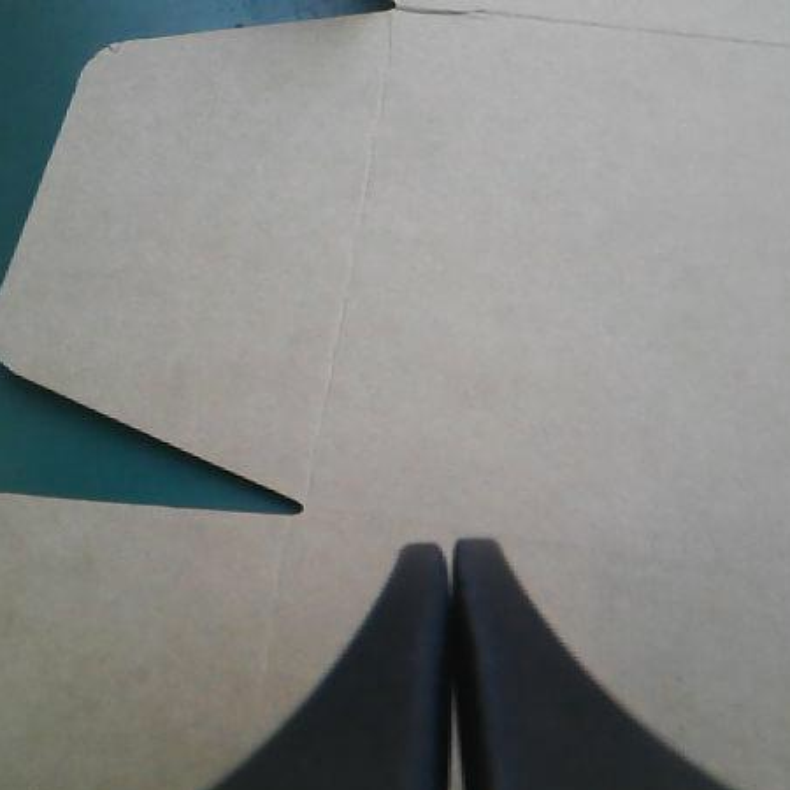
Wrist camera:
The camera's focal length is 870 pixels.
(1) What's the distance between the gripper's fingertips and the box at [624, 316] (mm)? No need to be exact. Leave out the unit.
Solution: 152
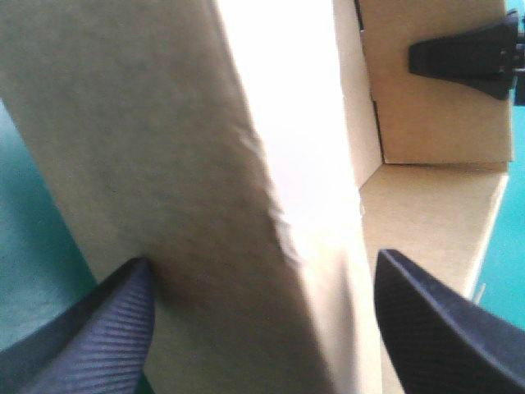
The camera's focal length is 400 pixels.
(2) What's the distance between the gripper's fingertips and the thick board at [205, 164] (mm)? No need to be exact. Leave out the unit.
Solution: 48
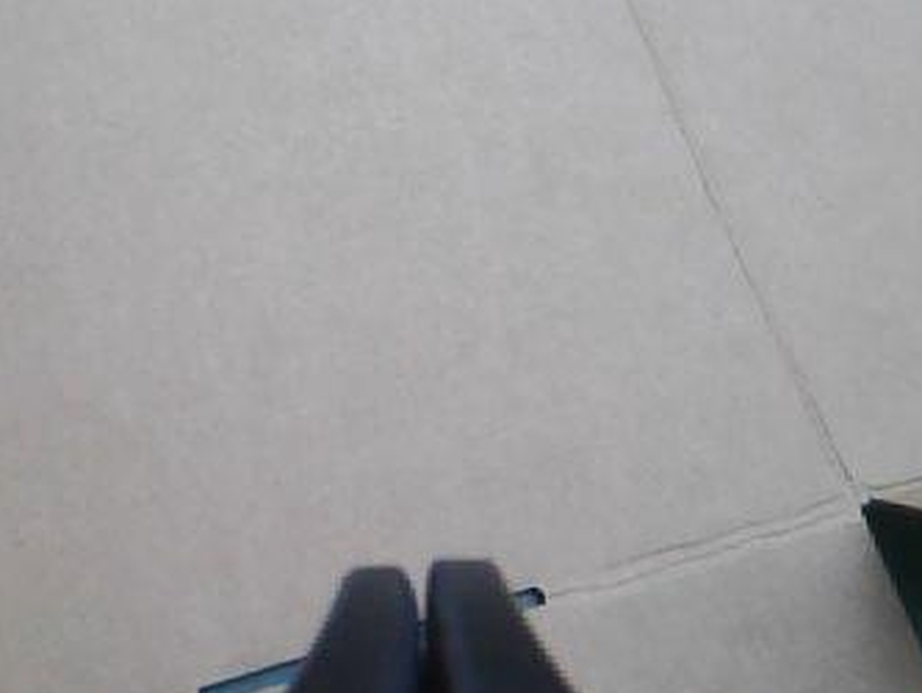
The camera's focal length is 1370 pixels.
(3) What's the distance between the gripper's fingertips and the box at [256, 209] (mm)? No need to be exact. Leave out the unit.
Solution: 146
